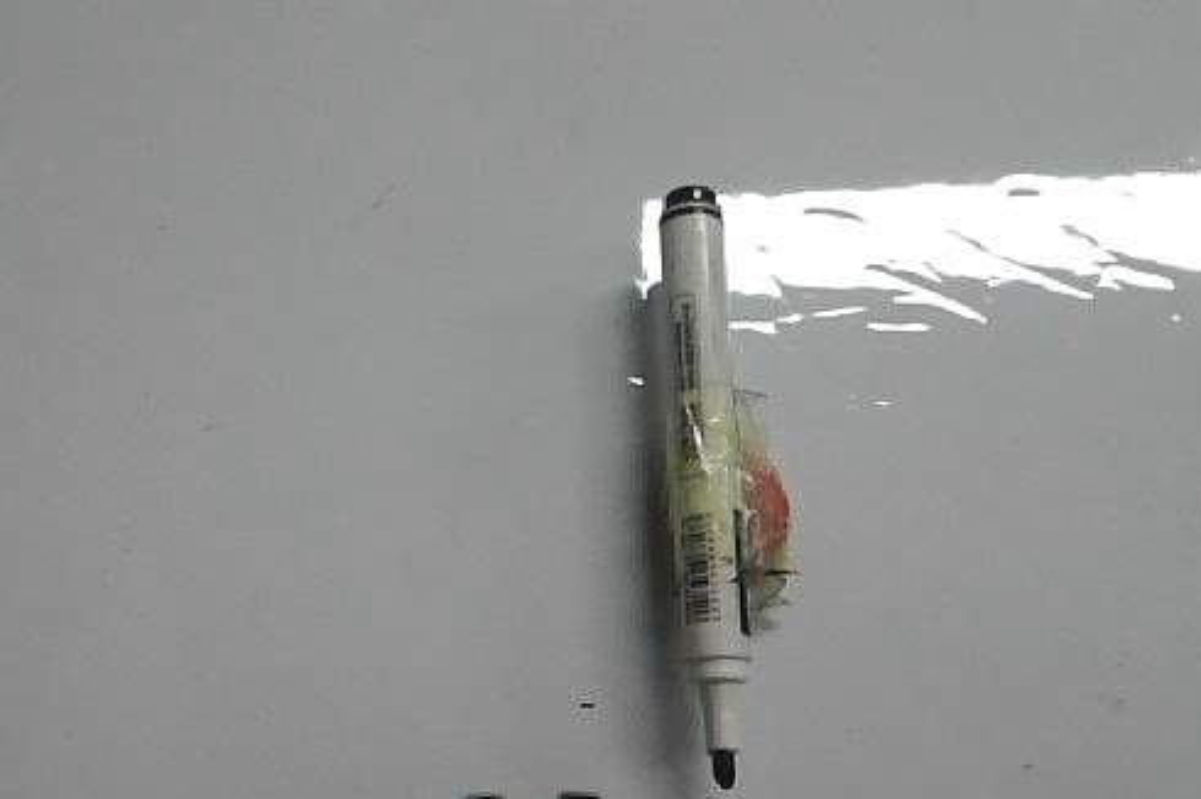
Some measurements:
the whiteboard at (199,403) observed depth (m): 0.29
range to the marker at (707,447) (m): 0.26
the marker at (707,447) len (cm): 13
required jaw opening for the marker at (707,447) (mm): 15
